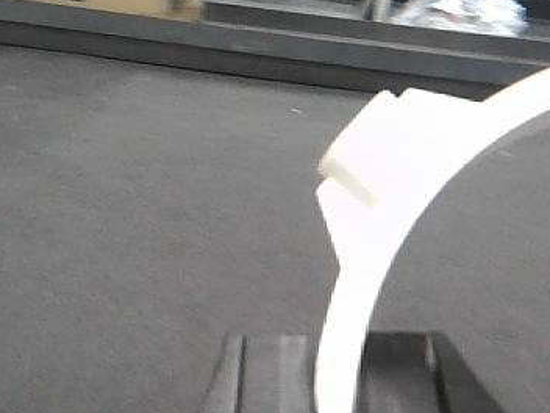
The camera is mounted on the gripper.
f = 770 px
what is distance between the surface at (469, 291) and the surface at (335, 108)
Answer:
~18.0 inches
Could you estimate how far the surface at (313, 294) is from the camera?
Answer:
~27.8 inches
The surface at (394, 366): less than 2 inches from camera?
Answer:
no
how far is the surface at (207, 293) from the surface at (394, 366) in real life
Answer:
~23.9 inches
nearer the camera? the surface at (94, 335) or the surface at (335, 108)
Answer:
the surface at (94, 335)
